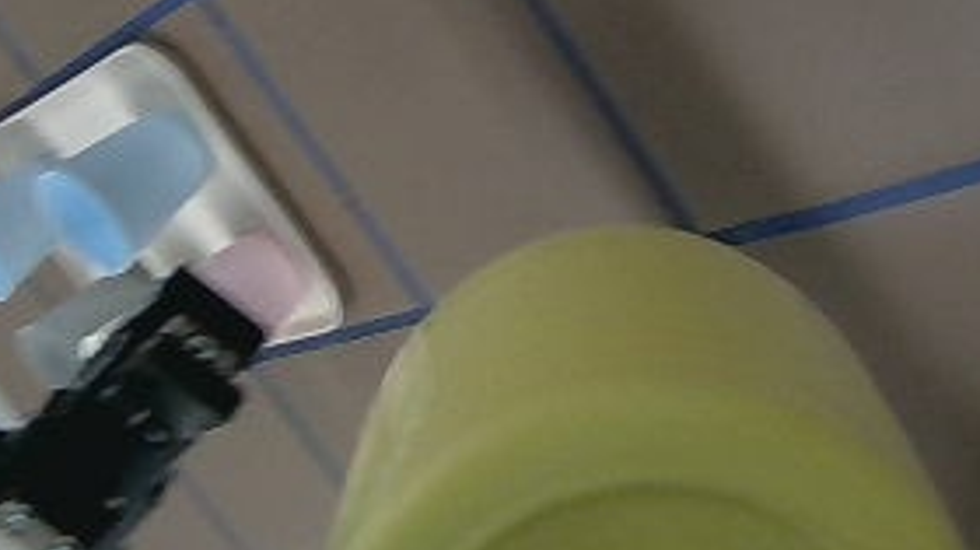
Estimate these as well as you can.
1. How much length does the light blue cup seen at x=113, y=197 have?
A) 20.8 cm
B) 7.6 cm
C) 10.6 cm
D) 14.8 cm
C
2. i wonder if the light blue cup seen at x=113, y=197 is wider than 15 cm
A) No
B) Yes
A
